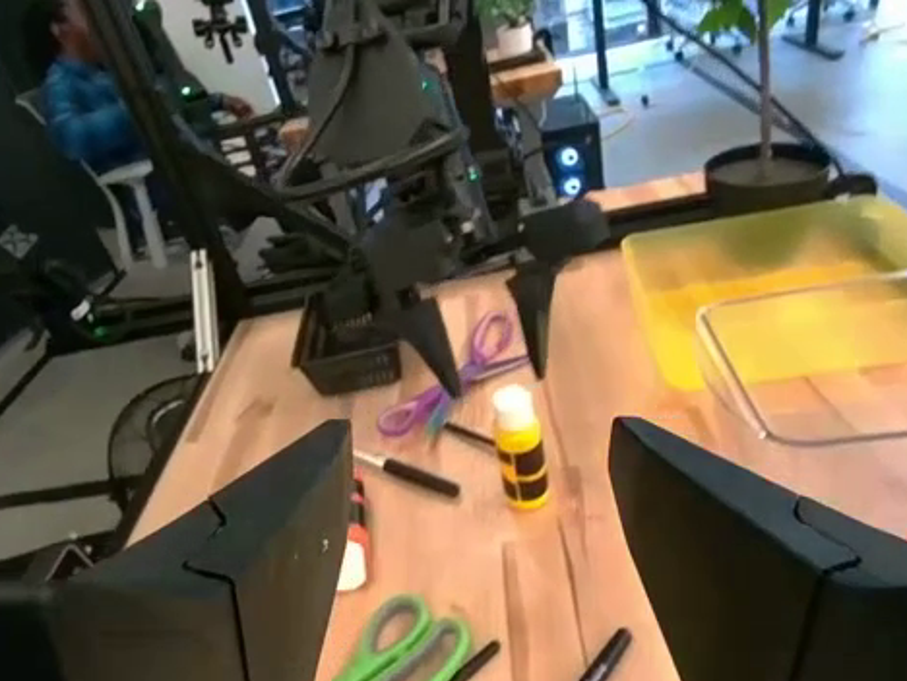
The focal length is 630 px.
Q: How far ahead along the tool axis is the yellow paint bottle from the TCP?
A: about 28.5 cm
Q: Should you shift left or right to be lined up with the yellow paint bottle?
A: right
